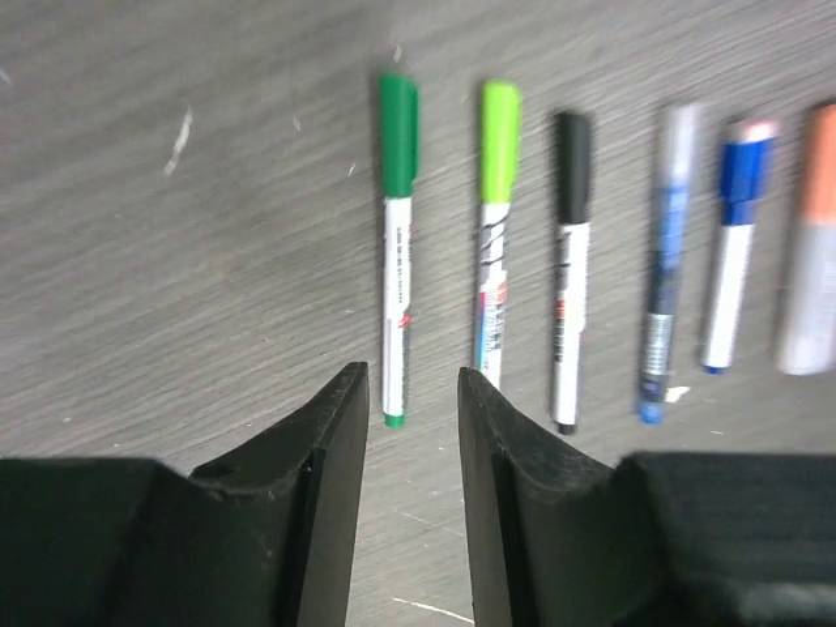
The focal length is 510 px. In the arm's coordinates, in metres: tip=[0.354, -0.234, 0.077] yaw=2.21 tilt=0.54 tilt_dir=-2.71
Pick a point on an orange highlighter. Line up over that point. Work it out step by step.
Orange highlighter: at (807, 325)
Spot straight below the gripper: (394, 308)
Offset right in the picture ≈ 0.184 m
Offset up in the picture ≈ -0.012 m
Picture right, in the arm's axes = (cos(yaw), sin(yaw)) = (cos(2.21), sin(2.21)) = (-0.597, 0.803)
Picture up, in the arm's axes = (-sin(yaw), cos(yaw)) = (-0.803, -0.597)
Move = offset right × picture right + offset up × picture up = 0.184 × (-0.597, 0.803) + (-0.012) × (-0.803, -0.597) = (-0.100, 0.155) m
New position = tip + move = (0.354, -0.234) + (-0.100, 0.155) = (0.254, -0.079) m
Distance to move = √((-0.100)² + 0.155²) = 0.184 m
Lined up to begin with (within 0.02 m)? 0.184 ≥ 0.02, so no
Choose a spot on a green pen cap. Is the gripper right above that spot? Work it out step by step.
Green pen cap: at (500, 97)
Spot straight below the gripper: (394, 308)
Offset right in the picture ≈ 0.038 m
Offset up in the picture ≈ 0.078 m
Picture right, in the arm's axes = (cos(yaw), sin(yaw)) = (cos(2.21), sin(2.21)) = (-0.597, 0.803)
Picture up, in the arm's axes = (-sin(yaw), cos(yaw)) = (-0.803, -0.597)
Move = offset right × picture right + offset up × picture up = 0.038 × (-0.597, 0.803) + 0.078 × (-0.803, -0.597) = (-0.085, -0.016) m
New position = tip + move = (0.354, -0.234) + (-0.085, -0.016) = (0.269, -0.250) m
Distance to move = √((-0.085)² + (-0.016)²) = 0.086 m
Lined up (within 0.02 m)? 0.086 ≥ 0.02, so no
